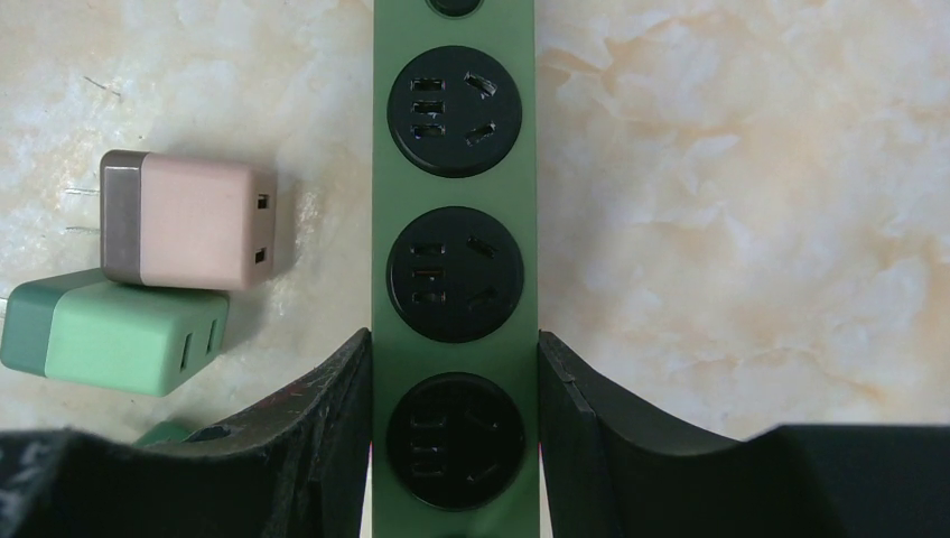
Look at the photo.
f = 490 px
fingertips → the plug at (x=186, y=210):
92 mm
the green power strip at (x=453, y=86) camera distance:
131 mm
